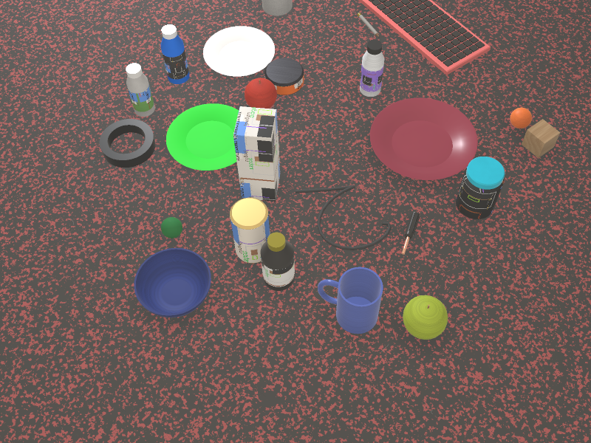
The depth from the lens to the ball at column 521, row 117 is 143 cm.
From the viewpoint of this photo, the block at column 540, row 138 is 139 cm away.
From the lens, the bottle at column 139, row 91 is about 144 cm away.
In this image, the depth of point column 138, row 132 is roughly 147 cm.
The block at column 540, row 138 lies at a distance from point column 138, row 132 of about 81 cm.
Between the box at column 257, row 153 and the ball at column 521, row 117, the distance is 56 cm.
